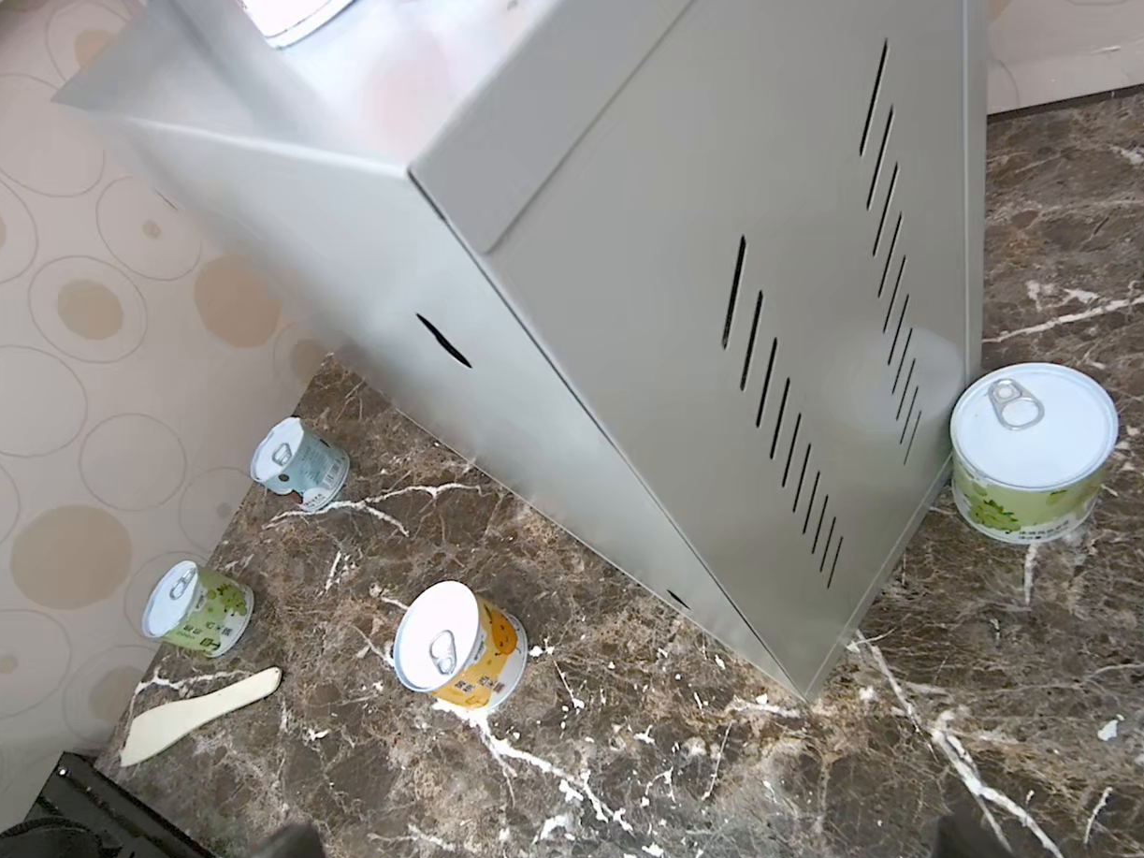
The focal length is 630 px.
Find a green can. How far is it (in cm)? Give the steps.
Position in the image: (199, 604)
Endpoints: (152, 592), (246, 625)
Size in pixels = √((246 − 152)² + (625 − 592)²) = 100 px
True size ≈ 9.6 cm
Distance = focal length × true size / size in pixels = 630 × 9.6 / 100 = 60.5 cm
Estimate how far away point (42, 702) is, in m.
0.667
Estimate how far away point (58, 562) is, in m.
0.671
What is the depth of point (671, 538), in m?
0.227
